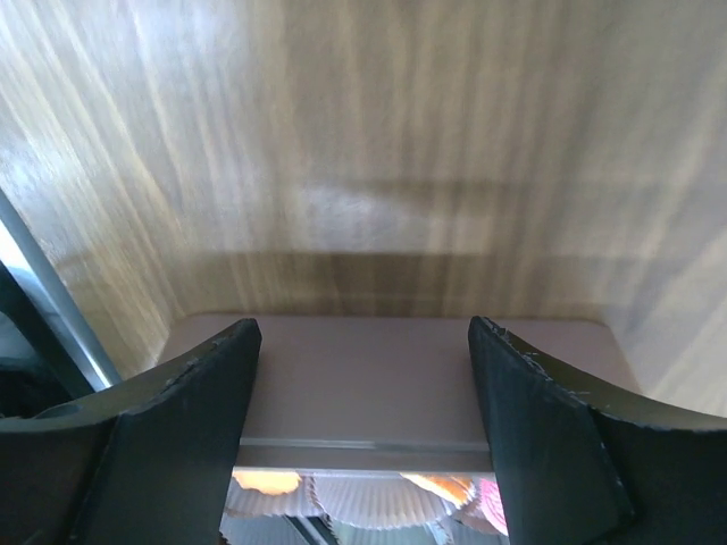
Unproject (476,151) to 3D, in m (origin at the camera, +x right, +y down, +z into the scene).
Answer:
(0.031, -0.034, 0.125)

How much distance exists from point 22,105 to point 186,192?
0.05m

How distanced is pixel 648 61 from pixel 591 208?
1.67 inches

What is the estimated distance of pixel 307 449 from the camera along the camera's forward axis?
4.97 inches

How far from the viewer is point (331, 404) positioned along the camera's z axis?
0.13 meters

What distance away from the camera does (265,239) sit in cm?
14.8

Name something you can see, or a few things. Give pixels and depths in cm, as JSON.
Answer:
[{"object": "tin wall", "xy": [364, 387], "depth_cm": 13.8}]

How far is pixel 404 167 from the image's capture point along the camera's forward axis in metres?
0.13

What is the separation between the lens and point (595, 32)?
104 mm

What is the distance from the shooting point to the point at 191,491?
92mm

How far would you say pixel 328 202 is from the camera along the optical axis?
0.14 meters

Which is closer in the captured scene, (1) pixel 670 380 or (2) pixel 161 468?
(2) pixel 161 468

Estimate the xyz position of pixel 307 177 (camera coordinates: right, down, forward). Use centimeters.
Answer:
(-1.8, -2.8, 13.2)

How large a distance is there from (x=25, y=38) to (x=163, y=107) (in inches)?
1.34

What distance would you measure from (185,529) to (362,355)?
0.242ft

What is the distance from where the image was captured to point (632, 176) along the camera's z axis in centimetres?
12.8

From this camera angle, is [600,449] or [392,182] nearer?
[600,449]
